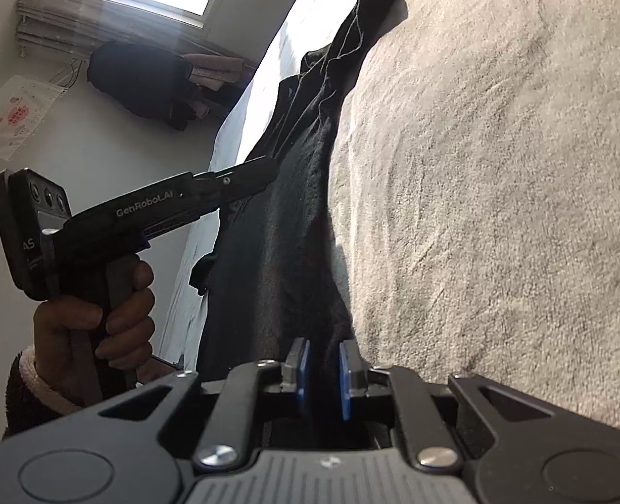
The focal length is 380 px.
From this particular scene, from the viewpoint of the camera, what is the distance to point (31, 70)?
2138 millimetres

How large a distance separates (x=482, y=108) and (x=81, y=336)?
0.255 metres

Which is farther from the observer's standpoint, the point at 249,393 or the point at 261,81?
the point at 261,81

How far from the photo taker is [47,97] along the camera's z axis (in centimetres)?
209.2

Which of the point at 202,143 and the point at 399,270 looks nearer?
the point at 399,270

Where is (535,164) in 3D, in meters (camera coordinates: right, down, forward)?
(0.069, -0.027, 0.099)

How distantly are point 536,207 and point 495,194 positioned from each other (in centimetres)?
1.9

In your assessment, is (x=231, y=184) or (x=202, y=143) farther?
(x=202, y=143)

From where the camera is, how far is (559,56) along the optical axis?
94mm

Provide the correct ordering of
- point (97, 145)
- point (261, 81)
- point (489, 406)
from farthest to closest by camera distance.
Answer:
point (97, 145)
point (261, 81)
point (489, 406)

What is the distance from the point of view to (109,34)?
7.403ft

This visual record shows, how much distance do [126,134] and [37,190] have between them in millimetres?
2658

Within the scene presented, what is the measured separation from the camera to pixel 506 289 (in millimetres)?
98

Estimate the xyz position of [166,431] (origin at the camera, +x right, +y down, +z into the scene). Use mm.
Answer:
(-28, 35, 63)

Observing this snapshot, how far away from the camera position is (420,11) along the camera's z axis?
0.706 feet

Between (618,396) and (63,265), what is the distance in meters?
0.262

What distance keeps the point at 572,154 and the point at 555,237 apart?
0.084ft

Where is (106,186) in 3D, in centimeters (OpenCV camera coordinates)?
(-135.7, -43.7, 221.4)

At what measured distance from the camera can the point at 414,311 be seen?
0.136m

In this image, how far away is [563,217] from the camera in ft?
0.278

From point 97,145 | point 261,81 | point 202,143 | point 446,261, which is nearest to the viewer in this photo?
point 446,261

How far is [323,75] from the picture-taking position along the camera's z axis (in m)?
0.363

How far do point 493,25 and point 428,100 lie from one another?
51 millimetres
